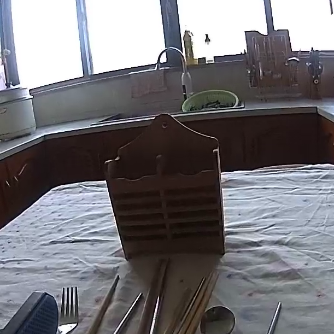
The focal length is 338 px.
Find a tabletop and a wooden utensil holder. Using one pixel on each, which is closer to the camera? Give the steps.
Tabletop: at (326, 215), depth: about 50.1 cm
Wooden utensil holder: at (165, 200), depth: about 42.2 cm
Compare the depths: 42.2 < 50.1
Closer: wooden utensil holder
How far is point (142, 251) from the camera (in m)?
0.451
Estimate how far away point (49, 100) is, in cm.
218.1
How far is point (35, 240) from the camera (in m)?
0.535
